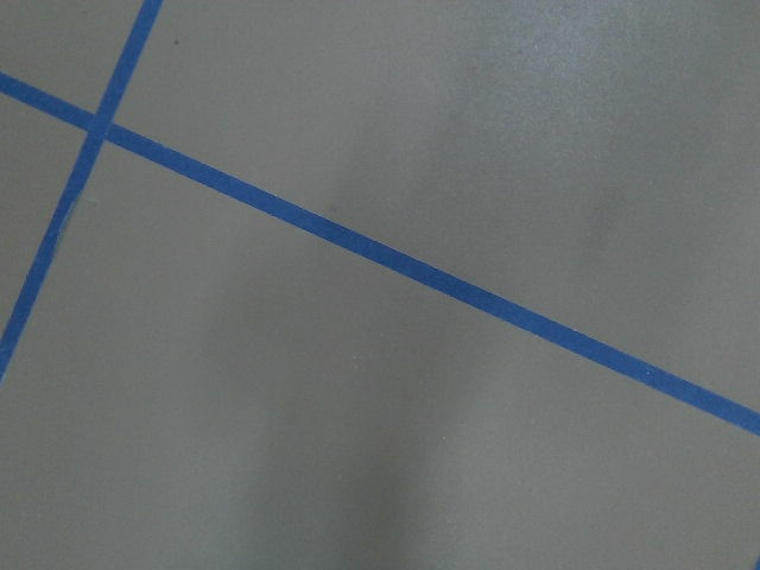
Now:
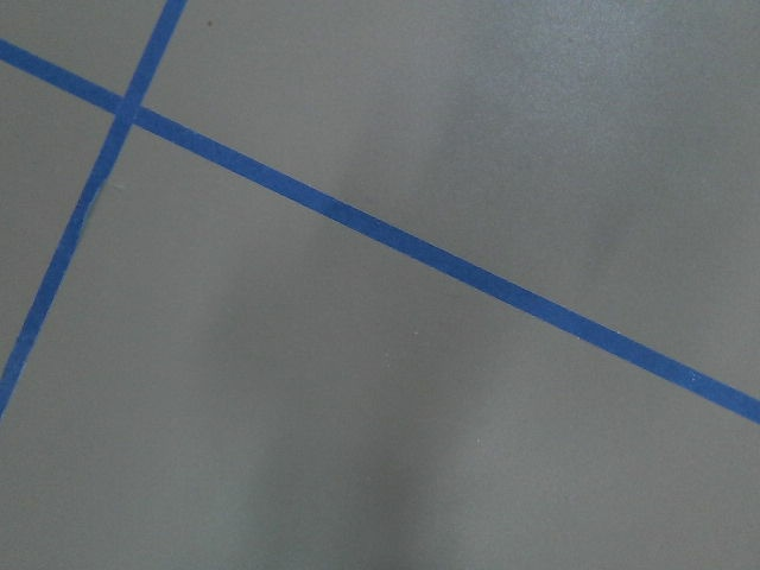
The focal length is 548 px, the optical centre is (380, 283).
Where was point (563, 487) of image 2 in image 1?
[528, 482]
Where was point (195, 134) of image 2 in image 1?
[166, 149]
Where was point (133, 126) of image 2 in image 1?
[105, 142]
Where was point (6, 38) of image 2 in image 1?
out of view
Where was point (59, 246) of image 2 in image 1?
[35, 260]
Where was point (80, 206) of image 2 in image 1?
[54, 220]
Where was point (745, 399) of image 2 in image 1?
[698, 393]
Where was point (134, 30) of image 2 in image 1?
[105, 49]
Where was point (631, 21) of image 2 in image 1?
[581, 35]
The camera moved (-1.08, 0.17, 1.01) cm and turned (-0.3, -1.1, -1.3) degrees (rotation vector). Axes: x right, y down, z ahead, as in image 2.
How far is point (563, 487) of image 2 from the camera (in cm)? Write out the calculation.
Same point in image 1: (528, 482)
Lens distortion: small
With the camera's turn undone = (528, 482) rotated by (0.3, 1.1, 1.3) degrees = (535, 483)
Disparity in x = 535 − 563 = -28 px
Pixels from centre = 535 − 380 = 155 px
Depth = (focal length × move right − pixels from centre × move ahead) ÷ disparity = (548 × (-1.08) − 155 × 1.01) ÷ (-28) = (-591.84 − 156.55) ÷ (-28) = -748.39 ÷ (-28) = 26.7 cm
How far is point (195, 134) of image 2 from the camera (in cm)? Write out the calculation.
Same point in image 1: (166, 149)
Lens distortion: small
With the camera's turn undone = (166, 149) rotated by (0.3, 1.1, 1.3) degrees = (181, 142)
Disparity in x = 181 − 195 = -14 px
Pixels from centre = 181 − 380 = -199 px
Depth = (focal length × move right − pixels from centre × move ahead) ÷ disparity = (548 × (-1.08) − (-199) × 1.01) ÷ (-14) = (-591.84 − (-200.99)) ÷ (-14) = -390.85 ÷ (-14) = 27.9 cm
